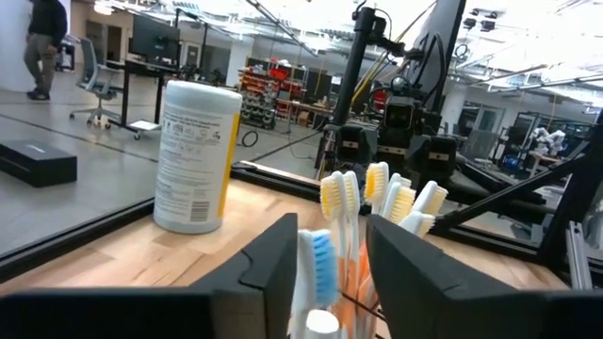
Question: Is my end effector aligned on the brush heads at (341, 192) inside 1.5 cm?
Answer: no

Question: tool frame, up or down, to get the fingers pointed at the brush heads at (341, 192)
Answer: down

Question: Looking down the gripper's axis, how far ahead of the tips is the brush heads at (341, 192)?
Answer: approx. 8.8 cm

